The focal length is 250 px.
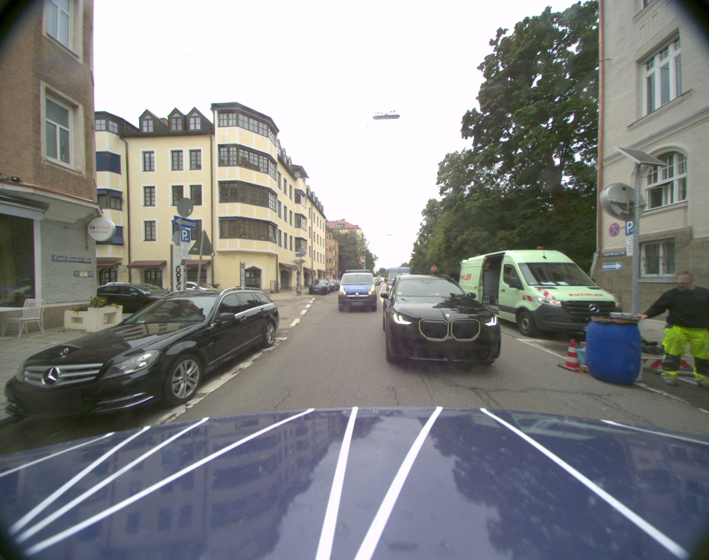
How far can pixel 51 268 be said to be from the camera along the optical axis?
23.7ft

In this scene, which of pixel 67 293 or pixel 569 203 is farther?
pixel 569 203

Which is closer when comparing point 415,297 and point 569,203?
point 415,297

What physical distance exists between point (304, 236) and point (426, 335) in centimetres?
3181

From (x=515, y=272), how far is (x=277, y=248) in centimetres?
2234

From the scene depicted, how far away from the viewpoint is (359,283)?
41.1 ft

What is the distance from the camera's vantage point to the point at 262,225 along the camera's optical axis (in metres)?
23.6

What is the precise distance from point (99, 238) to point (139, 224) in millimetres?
19236

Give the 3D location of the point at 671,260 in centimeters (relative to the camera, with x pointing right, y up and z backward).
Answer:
(1088, 76, -859)

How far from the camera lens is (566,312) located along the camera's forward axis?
593 centimetres

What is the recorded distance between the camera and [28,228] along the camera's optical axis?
6776 mm

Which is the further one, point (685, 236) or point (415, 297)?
point (685, 236)

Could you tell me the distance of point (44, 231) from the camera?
7.10m

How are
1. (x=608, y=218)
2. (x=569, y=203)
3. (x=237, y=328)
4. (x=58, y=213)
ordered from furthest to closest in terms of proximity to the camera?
(x=569, y=203)
(x=58, y=213)
(x=608, y=218)
(x=237, y=328)

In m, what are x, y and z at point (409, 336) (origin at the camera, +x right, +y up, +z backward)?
(0.88, -0.87, -4.06)

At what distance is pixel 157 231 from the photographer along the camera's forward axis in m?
22.7

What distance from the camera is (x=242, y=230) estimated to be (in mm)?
22418

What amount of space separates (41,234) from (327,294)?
20989 mm

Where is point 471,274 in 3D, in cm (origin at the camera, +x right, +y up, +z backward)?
(488, 35, -1054)

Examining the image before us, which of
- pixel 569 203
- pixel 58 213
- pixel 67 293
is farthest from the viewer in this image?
pixel 569 203

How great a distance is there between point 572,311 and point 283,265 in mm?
24997

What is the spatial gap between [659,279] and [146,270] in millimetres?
33725

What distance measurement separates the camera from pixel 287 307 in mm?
14931
